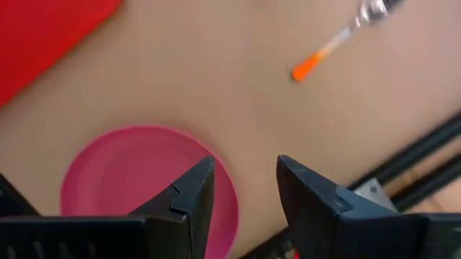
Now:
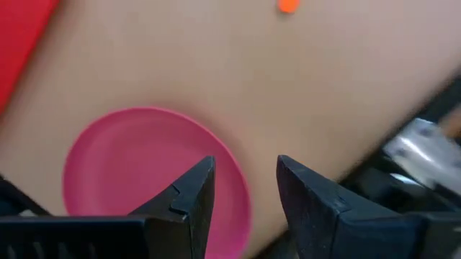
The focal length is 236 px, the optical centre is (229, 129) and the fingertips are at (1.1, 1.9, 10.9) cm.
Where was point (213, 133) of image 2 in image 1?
[209, 148]
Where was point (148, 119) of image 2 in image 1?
[150, 135]
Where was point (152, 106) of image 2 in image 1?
[153, 125]
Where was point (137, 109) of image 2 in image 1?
[139, 127]
